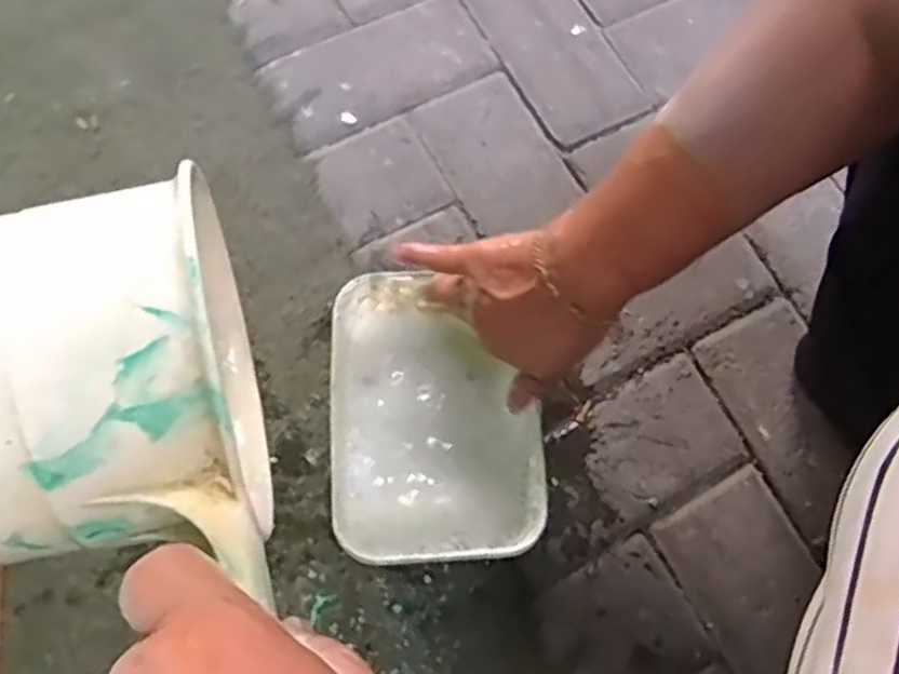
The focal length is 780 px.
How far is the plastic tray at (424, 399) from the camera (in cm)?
55.0
